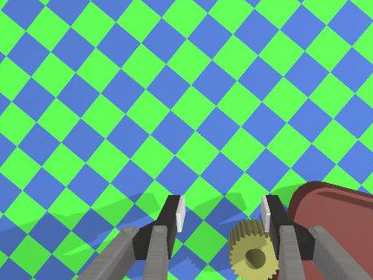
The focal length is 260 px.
how far is the gear at pixel 254,259 from pixel 210,38 in real life
(a) 37.2 cm
(b) 14.4 cm
(c) 23.2 cm
(d) 59.8 cm
Answer:
(b) 14.4 cm
how far is pixel 276,138 from pixel 235,195 in real life
(a) 4.7 cm
(b) 2.4 cm
(c) 1.3 cm
(d) 0.7 cm
Answer:
(a) 4.7 cm
how far is pixel 30,80 from pixel 210,33 in real life
(a) 2.1 cm
(b) 6.8 cm
(c) 12.4 cm
(d) 3.8 cm
Answer:
(c) 12.4 cm
how far is pixel 35,222 from pixel 63,52 in real life
(a) 25.0 cm
(b) 53.3 cm
(c) 11.7 cm
Answer:
(c) 11.7 cm
Estimate the distance from the camera to the gear at pixel 254,259.
(a) 8.9 cm
(b) 4.9 cm
(c) 16.1 cm
(d) 29.4 cm
Answer:
(c) 16.1 cm
Estimate the distance from the camera to pixel 235,195.
(a) 72.0 cm
(b) 35.1 cm
(c) 17.1 cm
Answer:
(c) 17.1 cm
Depth reading at pixel 276,138?
(a) 16.4 cm
(b) 9.9 cm
Answer:
(a) 16.4 cm
How far away from the viewer does pixel 210,38 sit?
(a) 28.9 cm
(b) 51.0 cm
(c) 16.4 cm
Answer:
(c) 16.4 cm
